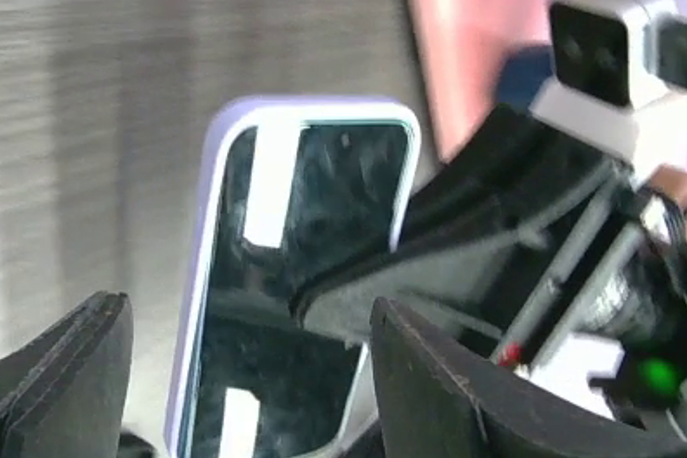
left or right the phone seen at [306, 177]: right
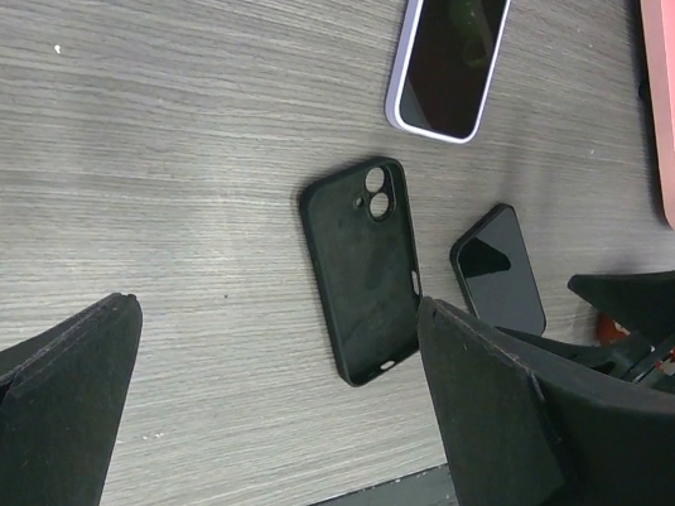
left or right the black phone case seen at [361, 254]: right
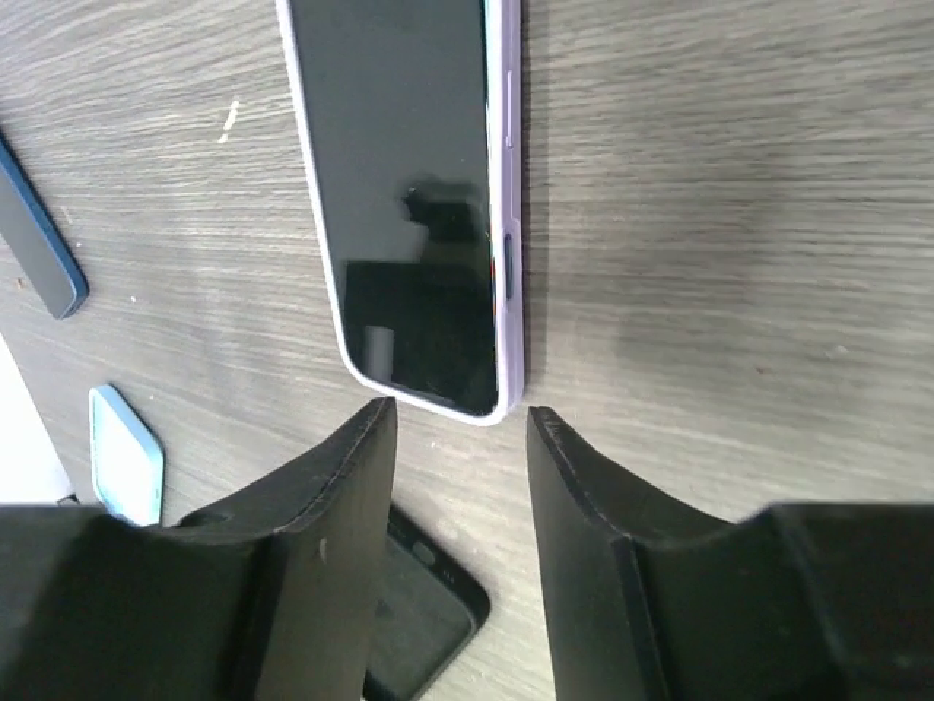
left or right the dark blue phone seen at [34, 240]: left
